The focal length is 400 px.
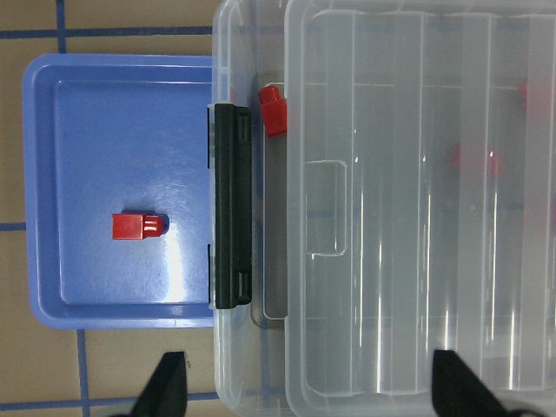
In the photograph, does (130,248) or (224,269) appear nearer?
(224,269)

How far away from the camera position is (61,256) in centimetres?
51.4

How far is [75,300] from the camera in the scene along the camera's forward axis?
0.518 metres

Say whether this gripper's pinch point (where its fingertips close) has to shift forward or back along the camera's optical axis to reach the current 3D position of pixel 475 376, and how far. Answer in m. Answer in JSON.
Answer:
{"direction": "back", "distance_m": 0.036}

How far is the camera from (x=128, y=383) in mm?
528

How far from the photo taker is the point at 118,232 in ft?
1.587

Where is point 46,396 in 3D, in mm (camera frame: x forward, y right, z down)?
(523, -308, 247)

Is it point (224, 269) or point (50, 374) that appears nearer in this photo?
point (224, 269)

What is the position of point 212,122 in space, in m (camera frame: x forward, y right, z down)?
(0.351, -0.060, -0.075)

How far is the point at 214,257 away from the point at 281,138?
21.7 cm

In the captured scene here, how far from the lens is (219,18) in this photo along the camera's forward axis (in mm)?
341

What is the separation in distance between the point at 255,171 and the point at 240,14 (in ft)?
0.677

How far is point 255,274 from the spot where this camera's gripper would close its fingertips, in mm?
370

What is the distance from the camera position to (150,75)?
499 mm

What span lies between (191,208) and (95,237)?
127mm

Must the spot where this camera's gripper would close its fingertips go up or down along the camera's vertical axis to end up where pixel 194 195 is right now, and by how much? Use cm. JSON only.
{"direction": "up", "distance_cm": 7.5}

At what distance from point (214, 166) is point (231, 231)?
5.9 cm

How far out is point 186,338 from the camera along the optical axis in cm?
52.9

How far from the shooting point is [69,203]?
20.12 inches

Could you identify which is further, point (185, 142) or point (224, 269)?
point (185, 142)

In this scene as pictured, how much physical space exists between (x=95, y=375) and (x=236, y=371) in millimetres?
266

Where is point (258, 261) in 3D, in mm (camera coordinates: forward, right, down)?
(526, -30, 69)

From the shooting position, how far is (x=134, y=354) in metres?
0.526

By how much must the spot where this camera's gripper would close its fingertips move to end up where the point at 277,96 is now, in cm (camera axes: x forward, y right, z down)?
(32.6, -1.7, -19.3)

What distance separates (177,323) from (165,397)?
40.5 cm
